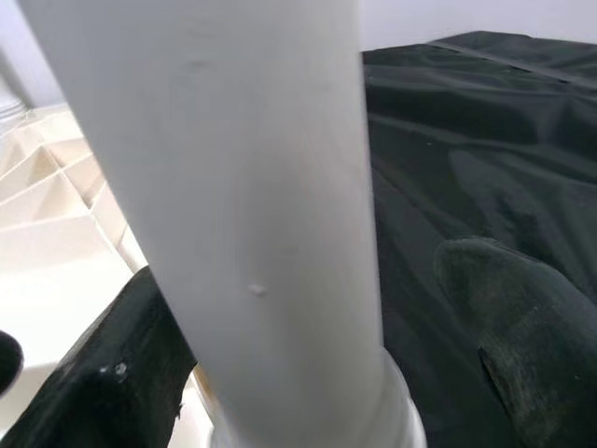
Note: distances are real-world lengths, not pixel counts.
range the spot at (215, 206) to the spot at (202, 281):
12 mm
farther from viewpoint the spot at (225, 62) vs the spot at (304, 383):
The spot at (304, 383)
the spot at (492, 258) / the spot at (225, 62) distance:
67 mm
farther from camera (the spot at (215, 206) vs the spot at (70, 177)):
The spot at (70, 177)
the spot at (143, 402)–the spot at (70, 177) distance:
339 mm
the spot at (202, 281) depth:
57 mm
